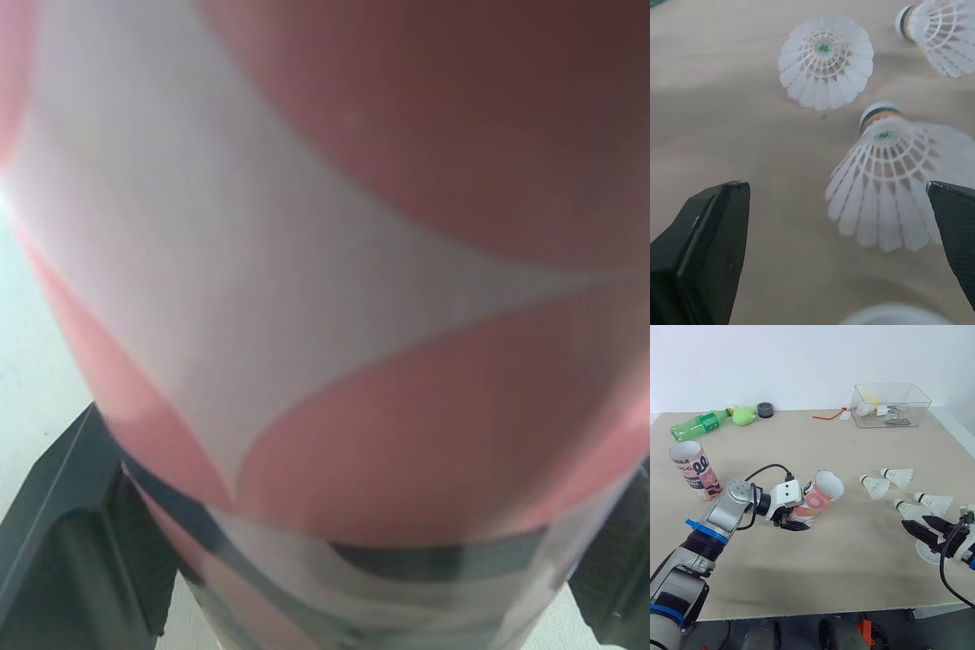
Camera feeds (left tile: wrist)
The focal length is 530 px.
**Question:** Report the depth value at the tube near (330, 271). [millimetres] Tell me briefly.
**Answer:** From the lens, the tube near (330, 271) is about 46mm away.

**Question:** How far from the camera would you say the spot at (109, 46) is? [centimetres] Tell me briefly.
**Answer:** From the lens, the spot at (109, 46) is about 4.1cm away.

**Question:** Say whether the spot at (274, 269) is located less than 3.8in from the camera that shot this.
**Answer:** Yes

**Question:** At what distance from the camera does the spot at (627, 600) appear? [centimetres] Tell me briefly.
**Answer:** From where the picture was taken, the spot at (627, 600) is about 6.6cm away.

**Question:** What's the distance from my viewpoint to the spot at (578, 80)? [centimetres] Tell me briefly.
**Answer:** The estimated depth of the spot at (578, 80) from the camera is 4.1cm.

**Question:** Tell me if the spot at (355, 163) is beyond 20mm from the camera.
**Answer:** Yes

